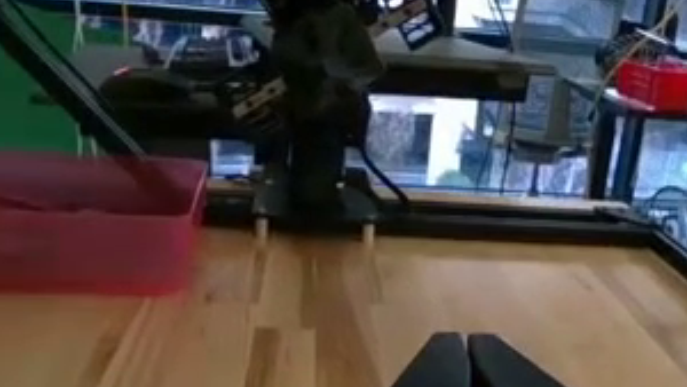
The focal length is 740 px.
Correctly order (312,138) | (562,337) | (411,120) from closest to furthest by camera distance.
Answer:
(562,337)
(312,138)
(411,120)

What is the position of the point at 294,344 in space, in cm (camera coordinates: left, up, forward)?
(3.4, -10.7, 52.8)

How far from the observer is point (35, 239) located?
0.56 meters

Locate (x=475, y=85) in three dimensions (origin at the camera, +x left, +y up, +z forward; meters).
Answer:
(-0.208, 0.167, 1.162)

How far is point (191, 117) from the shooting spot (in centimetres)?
106.2

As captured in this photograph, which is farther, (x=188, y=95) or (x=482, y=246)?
(x=188, y=95)

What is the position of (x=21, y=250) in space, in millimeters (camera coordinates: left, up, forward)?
(236, -43, 567)

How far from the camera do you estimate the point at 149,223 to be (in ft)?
1.87

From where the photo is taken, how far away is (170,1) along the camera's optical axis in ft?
11.48

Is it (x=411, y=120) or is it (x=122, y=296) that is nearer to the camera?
(x=122, y=296)

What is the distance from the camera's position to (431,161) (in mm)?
3451

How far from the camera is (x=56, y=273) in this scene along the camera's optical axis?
57.6cm

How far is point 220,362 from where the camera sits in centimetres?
49.6

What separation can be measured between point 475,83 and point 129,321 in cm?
76.0

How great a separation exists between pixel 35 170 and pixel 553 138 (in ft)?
8.62

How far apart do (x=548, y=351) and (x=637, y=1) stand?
342.3cm

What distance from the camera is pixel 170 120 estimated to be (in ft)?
3.46

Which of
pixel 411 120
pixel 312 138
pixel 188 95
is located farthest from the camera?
pixel 411 120

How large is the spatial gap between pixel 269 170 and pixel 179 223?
9.57 inches

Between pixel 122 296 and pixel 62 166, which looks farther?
pixel 62 166

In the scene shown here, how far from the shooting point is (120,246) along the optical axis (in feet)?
1.88

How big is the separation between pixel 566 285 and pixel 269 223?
0.30m

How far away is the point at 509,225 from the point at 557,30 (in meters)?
2.86
